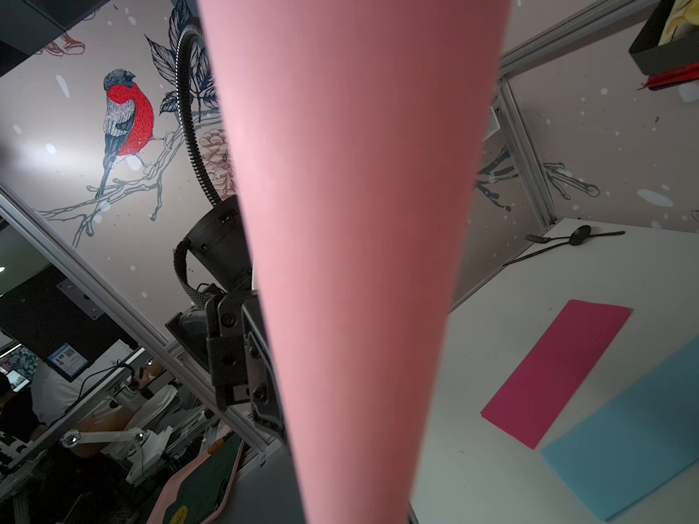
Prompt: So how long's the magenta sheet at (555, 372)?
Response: I'd put the magenta sheet at (555, 372) at 0.296 m.

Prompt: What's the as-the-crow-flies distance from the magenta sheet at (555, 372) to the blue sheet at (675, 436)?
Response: About 0.166 m.

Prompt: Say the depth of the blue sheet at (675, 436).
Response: It's 0.395 m away.

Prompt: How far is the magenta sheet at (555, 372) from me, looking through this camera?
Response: 0.550 m, roughly.

